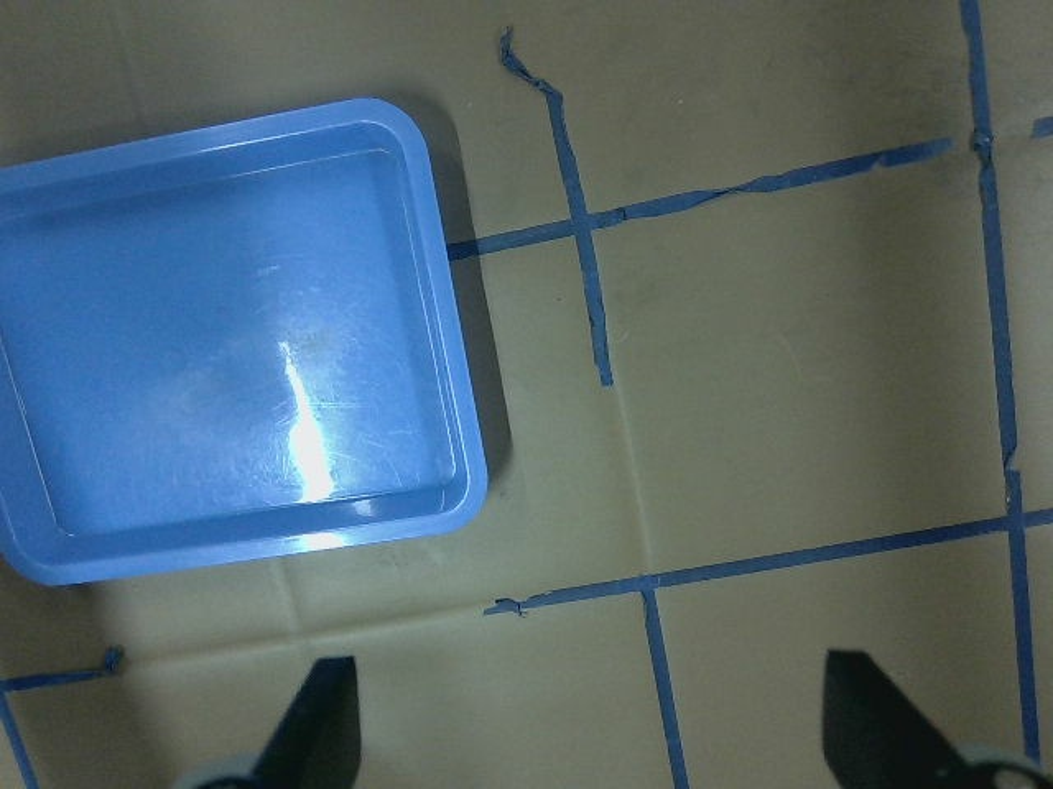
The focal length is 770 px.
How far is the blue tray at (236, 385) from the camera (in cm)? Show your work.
Real span ≈ 26.5 cm
Edge pixels: (189, 132), (250, 558)
Span in the image = √((250 - 189)² + (558 - 132)²) = 430 px
Depth = focal length × real span / span in the image = 770 × 26.5 / 430 = 47.5 cm
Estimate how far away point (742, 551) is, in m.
0.505
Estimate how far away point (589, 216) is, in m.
0.467
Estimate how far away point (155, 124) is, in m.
0.474
